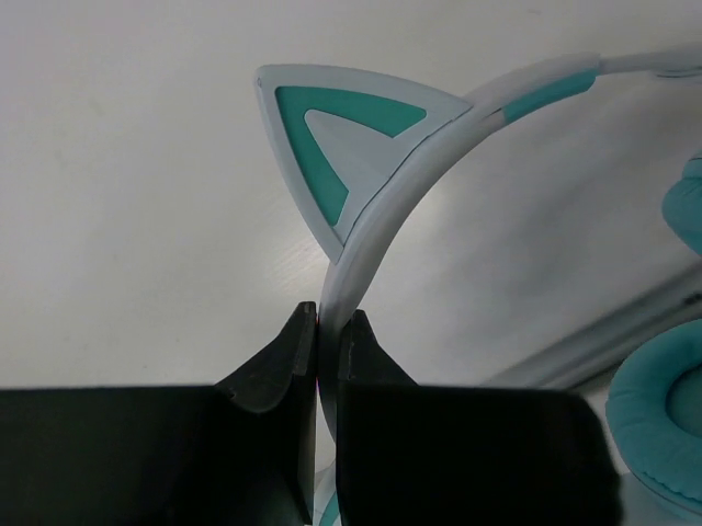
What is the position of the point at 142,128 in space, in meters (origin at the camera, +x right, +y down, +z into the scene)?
(-0.179, -0.119, 0.366)

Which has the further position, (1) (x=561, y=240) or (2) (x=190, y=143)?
(2) (x=190, y=143)

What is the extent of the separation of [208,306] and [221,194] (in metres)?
0.100

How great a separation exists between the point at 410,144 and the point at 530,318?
24.4 cm

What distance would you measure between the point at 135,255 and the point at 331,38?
0.836ft

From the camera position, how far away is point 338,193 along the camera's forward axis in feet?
0.366

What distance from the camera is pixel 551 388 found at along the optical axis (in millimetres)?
318

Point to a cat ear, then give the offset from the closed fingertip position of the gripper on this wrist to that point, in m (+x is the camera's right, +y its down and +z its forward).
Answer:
(346,143), offset (0.005, -0.048, -0.042)

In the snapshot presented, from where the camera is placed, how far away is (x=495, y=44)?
11.14 inches

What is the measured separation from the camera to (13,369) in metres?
0.464

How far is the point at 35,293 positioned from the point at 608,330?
520mm

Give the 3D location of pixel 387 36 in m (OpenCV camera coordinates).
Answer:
(0.026, -0.161, 0.300)

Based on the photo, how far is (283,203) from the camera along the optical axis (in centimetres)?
34.5

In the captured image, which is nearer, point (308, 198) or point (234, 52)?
point (308, 198)

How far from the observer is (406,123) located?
4.16 inches

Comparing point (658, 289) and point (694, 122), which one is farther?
point (658, 289)

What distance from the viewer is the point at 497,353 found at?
1.060 feet

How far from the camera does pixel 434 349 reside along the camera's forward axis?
0.335 m

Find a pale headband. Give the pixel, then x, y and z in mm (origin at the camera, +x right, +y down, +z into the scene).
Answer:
(378, 225), at (7, -11, 112)
